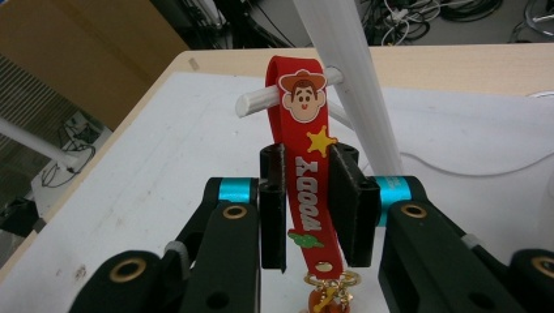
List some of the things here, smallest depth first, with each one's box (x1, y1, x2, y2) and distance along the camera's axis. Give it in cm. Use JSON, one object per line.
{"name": "white rack stand", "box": [236, 0, 404, 175], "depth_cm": 10.7}
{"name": "cardboard box", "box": [0, 0, 188, 129], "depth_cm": 150.2}
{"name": "white rack stand", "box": [0, 117, 77, 168], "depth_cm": 181.9}
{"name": "black cable", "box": [41, 124, 95, 188], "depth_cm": 194.9}

